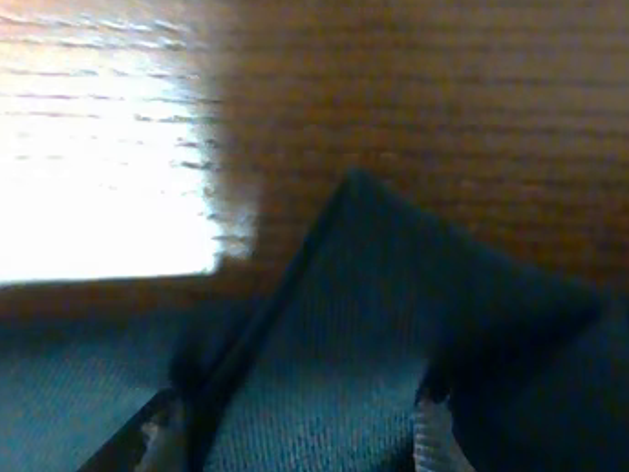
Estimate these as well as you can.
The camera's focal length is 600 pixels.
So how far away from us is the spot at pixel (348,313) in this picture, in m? ~0.092 m
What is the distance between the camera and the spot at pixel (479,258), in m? ~0.093 m
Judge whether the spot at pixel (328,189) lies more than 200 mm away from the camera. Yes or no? no
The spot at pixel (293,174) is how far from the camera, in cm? ~9.4 cm
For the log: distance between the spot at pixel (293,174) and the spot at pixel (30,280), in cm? ~5.1 cm
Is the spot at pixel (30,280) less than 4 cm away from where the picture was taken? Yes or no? no
